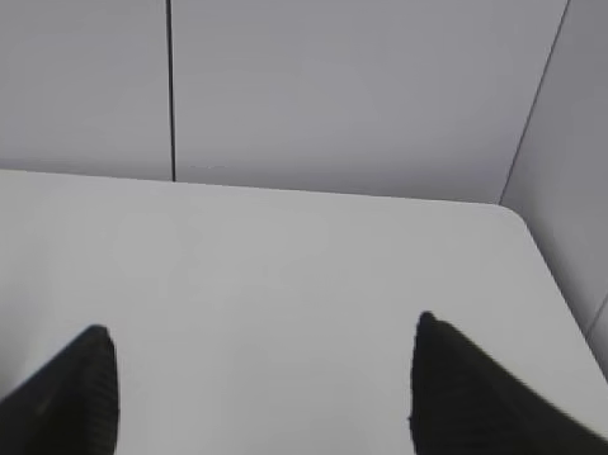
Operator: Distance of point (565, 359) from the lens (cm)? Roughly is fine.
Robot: 53 centimeters
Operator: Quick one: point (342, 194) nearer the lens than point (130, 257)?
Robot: No
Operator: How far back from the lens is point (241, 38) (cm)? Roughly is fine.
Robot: 61 centimeters
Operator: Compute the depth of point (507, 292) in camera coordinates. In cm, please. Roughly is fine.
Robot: 59 centimeters
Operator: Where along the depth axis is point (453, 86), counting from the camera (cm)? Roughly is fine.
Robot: 66 centimeters
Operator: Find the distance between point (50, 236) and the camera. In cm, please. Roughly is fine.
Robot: 58 centimeters
